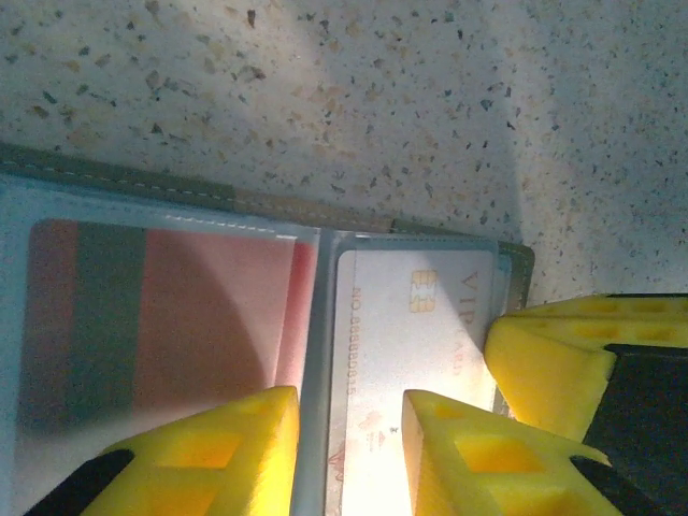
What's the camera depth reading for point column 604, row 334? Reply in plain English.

Point column 604, row 334 appears at a camera distance of 0.103 metres.

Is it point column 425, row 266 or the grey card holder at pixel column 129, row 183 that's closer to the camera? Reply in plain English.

Comparing how far point column 425, row 266 and the grey card holder at pixel column 129, row 183 are from the camera, the nearer is the grey card holder at pixel column 129, row 183.

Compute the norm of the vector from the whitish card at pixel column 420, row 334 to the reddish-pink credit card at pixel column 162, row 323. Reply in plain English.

Taking depth into account, the whitish card at pixel column 420, row 334 and the reddish-pink credit card at pixel column 162, row 323 are 0.066 metres apart.

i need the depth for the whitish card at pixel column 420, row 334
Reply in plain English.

The picture puts the whitish card at pixel column 420, row 334 at a depth of 0.115 metres.

